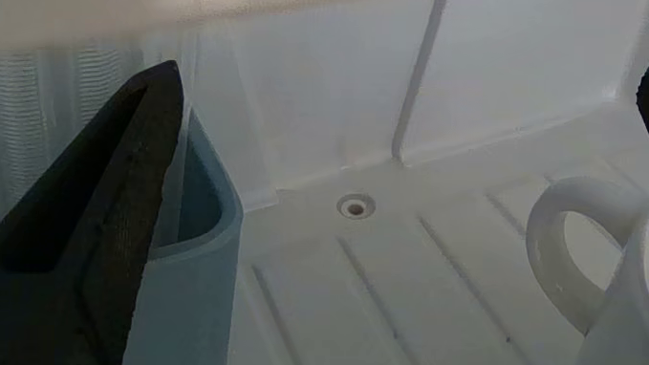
The z-distance from the camera to pixel (104, 296) is 82 millimetres.
The distance between the camera and pixel (153, 121) comes out to 103 millimetres.
Seen from the camera, pixel (373, 345) lies at a depth of 179 millimetres.
